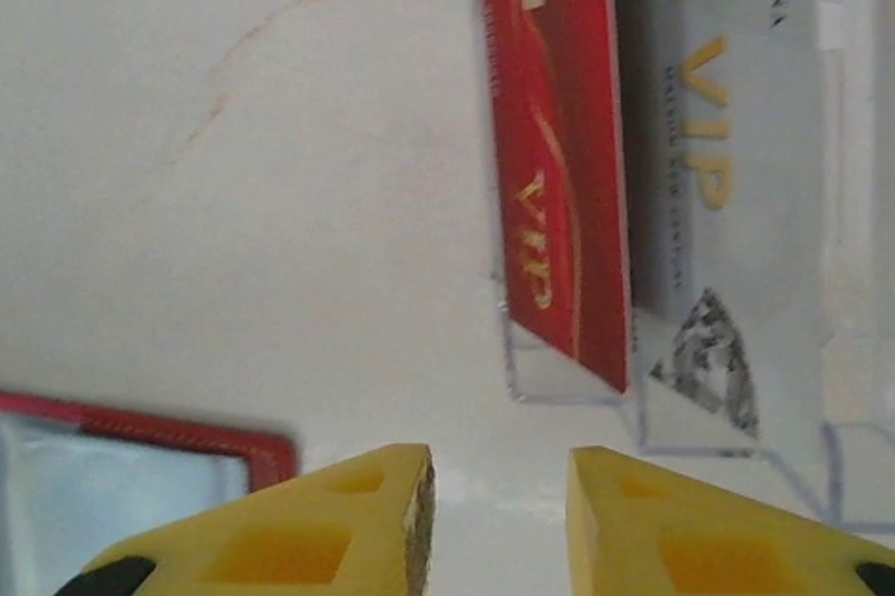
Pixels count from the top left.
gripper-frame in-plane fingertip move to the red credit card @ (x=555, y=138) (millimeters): right by 11, then up by 20
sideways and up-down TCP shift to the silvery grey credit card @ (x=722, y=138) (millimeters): right by 35, then up by 30
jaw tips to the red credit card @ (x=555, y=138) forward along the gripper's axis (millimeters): 67
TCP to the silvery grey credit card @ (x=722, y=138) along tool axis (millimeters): 41
